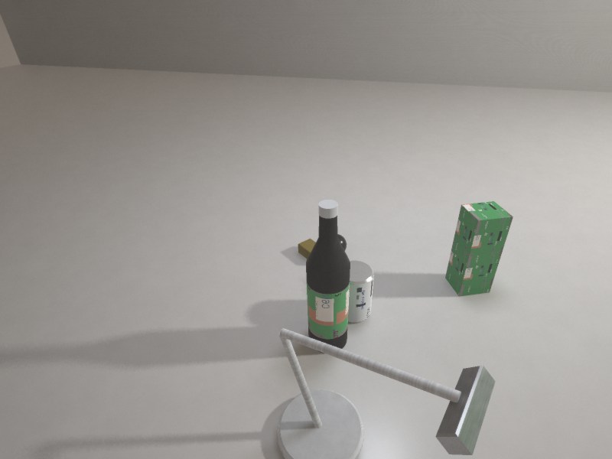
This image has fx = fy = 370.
From where this photo was taken, how far away is the bottle @ x=328, y=281?
a: 1294 millimetres b: 611 millimetres c: 2740 millimetres d: 5805 millimetres
b
From where this photo was taken, how far away is the can @ x=360, y=291?
a: 451 millimetres b: 720 millimetres c: 177 millimetres d: 283 millimetres
b
From where this photo was taken, how far away is the box @ x=477, y=247?
a: 219 millimetres b: 407 millimetres c: 756 millimetres d: 1403 millimetres
c
